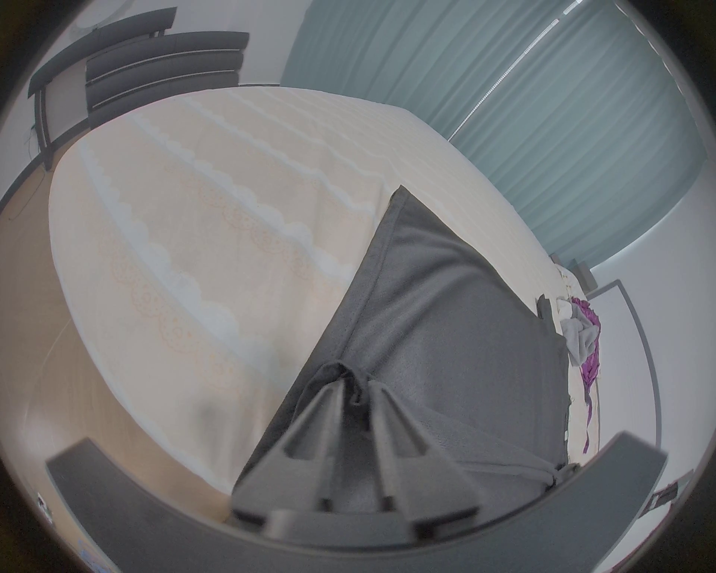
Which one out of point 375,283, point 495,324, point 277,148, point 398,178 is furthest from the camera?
point 398,178

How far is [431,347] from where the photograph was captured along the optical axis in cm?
14.3

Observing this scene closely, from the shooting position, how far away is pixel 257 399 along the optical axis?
3.28 inches

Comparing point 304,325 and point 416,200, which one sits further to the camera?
point 416,200

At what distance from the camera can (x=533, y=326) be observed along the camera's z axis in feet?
0.861

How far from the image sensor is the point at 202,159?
12.4 cm

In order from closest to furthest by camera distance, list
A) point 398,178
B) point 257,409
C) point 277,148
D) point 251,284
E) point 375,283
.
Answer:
point 257,409
point 251,284
point 375,283
point 277,148
point 398,178

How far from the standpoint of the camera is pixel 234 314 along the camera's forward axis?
95mm

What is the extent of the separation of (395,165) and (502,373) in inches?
12.89

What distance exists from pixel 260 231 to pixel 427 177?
33.3 cm

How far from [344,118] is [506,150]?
1441mm

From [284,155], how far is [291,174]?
0.037 meters

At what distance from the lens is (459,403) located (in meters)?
0.132

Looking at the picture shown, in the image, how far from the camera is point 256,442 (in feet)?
0.242

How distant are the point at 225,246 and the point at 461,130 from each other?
5.497ft

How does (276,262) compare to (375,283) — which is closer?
(276,262)

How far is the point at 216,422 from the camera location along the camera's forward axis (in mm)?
70

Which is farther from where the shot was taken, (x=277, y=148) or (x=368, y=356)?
(x=277, y=148)

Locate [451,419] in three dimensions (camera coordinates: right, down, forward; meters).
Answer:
(0.072, 0.101, 0.122)

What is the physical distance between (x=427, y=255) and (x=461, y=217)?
0.189 m

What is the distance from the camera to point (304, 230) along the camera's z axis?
0.140 meters

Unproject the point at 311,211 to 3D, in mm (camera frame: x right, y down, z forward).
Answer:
(-38, -62, 152)

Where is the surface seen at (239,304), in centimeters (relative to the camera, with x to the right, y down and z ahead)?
(-6.6, 1.0, 9.8)
